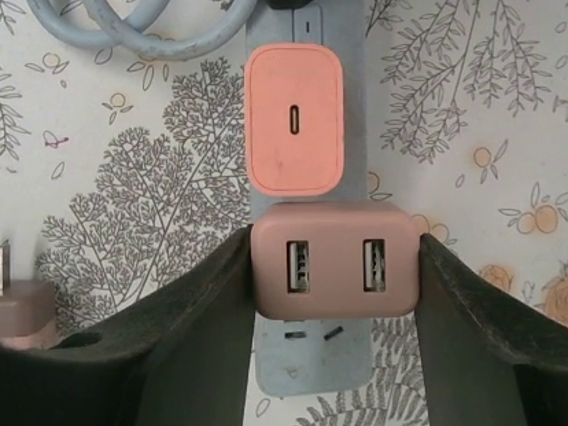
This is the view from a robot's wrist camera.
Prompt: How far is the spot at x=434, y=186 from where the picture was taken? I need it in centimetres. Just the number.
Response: 23

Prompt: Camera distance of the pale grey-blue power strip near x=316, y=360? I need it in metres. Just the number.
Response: 0.21

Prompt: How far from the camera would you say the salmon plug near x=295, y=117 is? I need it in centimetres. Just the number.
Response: 15

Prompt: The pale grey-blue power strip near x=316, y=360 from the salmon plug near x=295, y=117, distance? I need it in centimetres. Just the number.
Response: 10

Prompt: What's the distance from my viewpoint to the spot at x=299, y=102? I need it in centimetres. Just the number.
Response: 15

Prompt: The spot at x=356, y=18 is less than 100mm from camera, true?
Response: no

